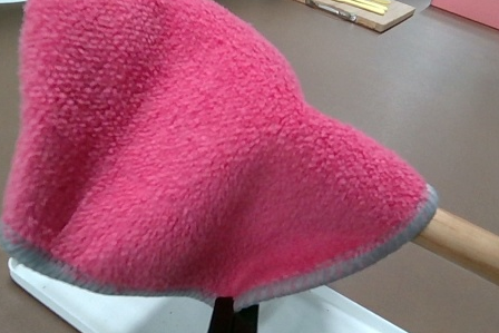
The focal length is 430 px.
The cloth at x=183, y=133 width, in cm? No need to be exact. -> about 12 cm
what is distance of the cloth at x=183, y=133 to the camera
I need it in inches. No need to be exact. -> about 5 in
